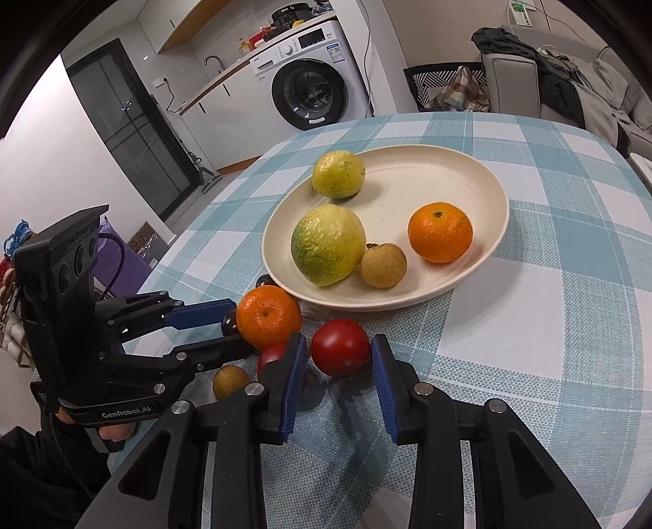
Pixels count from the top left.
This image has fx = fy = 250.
Query: Does a 0.01 metres opening suffice to grasp the red fruit at x=340, y=347 across its width? Yes or no?
Result: no
Query: please estimate depth for the washing machine at x=312, y=92
Use m. Number only.
Result: 1.320
Query: Find the distance between the cream plate at x=469, y=187 and the camera. Use m. Number only.
Result: 0.186
